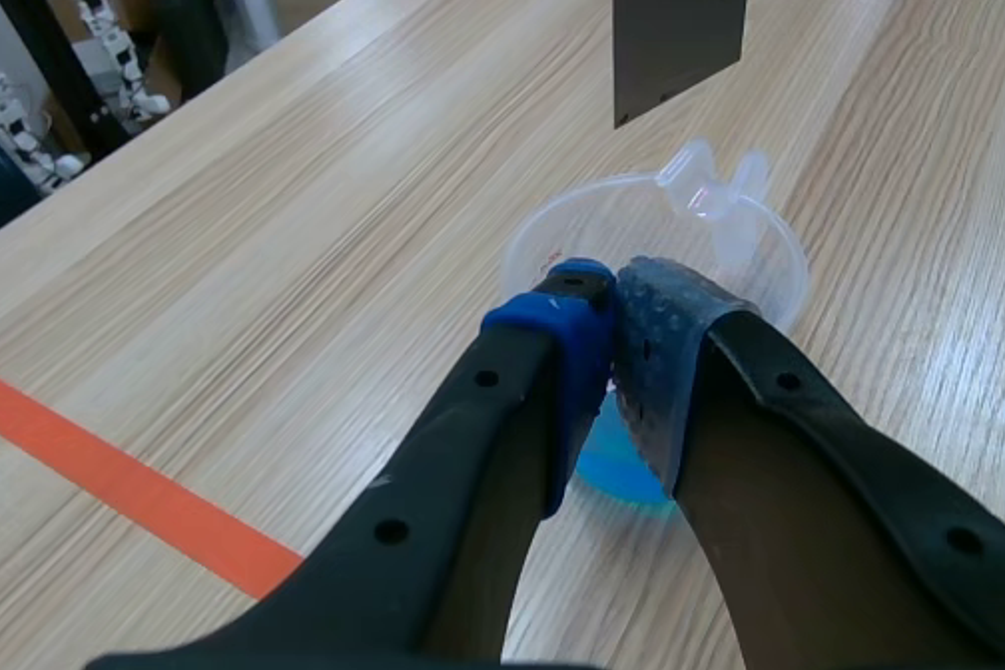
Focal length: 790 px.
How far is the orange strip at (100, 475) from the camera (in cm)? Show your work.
Actual size ≈ 2.0 cm
Opposite edges: (90, 494), (116, 449)
Apparent size = √((116 − 90)² + (494 − 449)²) = 52 px
Depth = focal length × actual size ÷ apparent size = 790 × 2.0 ÷ 52 = 30.4 cm
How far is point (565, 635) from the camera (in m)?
0.250
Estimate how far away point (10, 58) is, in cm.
167.8
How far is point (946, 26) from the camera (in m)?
0.504
